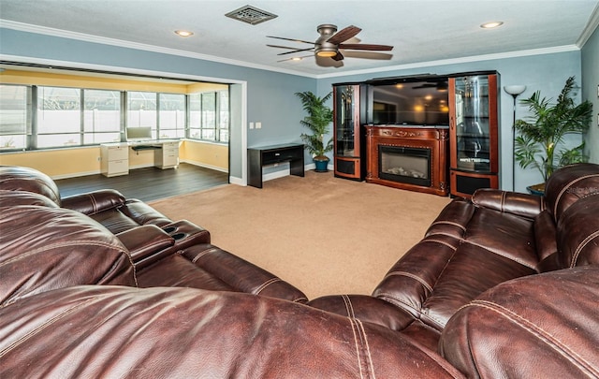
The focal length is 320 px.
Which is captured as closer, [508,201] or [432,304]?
[432,304]

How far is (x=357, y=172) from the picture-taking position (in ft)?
22.1

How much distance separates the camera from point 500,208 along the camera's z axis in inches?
107

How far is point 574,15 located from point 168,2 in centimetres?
411

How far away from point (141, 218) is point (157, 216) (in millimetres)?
137

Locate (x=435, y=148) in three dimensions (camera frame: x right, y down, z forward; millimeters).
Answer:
(2421, -732, 5621)

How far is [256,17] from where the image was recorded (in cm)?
328

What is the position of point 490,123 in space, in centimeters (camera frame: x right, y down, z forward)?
(301, -105, 498)

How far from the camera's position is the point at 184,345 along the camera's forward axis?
444mm

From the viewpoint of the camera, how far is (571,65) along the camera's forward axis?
185 inches

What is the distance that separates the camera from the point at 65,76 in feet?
23.3

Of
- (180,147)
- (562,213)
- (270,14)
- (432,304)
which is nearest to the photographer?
(432,304)

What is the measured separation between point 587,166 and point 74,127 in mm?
9234

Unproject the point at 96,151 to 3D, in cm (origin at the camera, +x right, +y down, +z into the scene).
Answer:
(-498, -94, 777)

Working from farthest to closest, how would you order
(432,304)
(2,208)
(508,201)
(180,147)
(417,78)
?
(180,147) → (417,78) → (508,201) → (432,304) → (2,208)

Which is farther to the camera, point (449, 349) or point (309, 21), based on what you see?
point (309, 21)

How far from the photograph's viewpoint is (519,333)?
531mm

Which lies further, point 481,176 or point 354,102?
point 354,102

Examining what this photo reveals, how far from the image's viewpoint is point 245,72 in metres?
6.14

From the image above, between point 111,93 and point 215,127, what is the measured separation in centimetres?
266

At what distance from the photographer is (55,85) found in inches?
279

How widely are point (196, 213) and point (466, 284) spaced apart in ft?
12.4

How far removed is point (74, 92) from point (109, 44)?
4.20m
